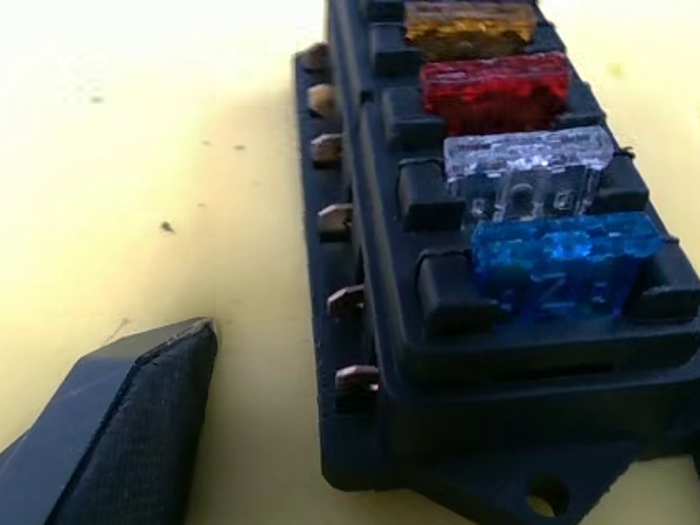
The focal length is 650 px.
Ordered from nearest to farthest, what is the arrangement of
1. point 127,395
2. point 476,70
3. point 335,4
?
1. point 127,395
2. point 476,70
3. point 335,4

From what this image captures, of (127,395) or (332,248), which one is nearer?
(127,395)

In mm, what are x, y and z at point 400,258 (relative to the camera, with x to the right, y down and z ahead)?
(6, 0, 79)

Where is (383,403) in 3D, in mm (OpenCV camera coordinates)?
(4, 17, 77)

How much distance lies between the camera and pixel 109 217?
12.2 centimetres

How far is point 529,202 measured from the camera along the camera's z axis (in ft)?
0.276

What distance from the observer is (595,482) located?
7.9 centimetres

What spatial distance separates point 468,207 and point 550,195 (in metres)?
0.011

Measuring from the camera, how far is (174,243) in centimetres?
11.9

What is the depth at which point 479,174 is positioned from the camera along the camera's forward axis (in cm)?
8.1

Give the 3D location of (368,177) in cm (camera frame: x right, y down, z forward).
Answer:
(0.3, -1.2, 9.4)

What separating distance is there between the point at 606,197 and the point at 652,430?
1.20 inches

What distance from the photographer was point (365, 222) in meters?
0.092

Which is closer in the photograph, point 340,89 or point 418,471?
point 418,471

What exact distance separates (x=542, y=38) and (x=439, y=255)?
51 millimetres

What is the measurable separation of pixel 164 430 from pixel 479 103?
0.200 feet

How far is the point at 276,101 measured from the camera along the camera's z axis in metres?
0.146

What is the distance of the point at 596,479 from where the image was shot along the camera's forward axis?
7.9 cm

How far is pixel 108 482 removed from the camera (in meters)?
0.064

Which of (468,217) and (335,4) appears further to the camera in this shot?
(335,4)

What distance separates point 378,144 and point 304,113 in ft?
0.127

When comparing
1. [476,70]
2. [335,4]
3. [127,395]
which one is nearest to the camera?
[127,395]
